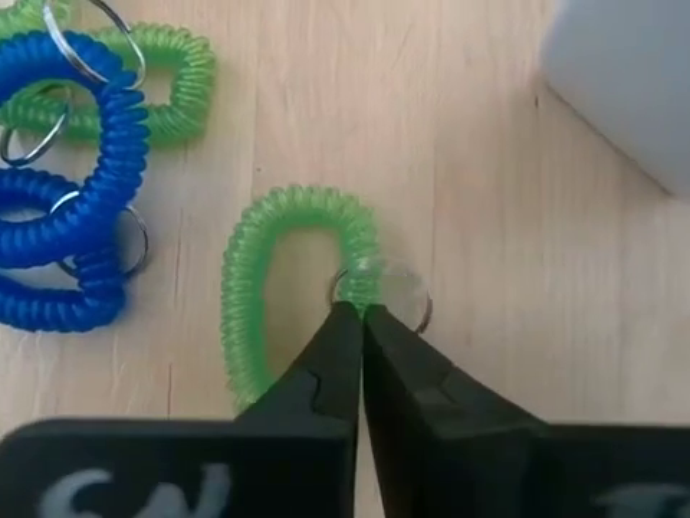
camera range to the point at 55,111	4 in
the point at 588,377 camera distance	5 in
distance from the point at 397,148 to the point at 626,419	3 in
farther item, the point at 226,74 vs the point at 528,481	The point at 226,74
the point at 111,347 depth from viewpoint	4 in
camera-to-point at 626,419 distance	5 in
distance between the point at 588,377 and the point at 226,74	5 in
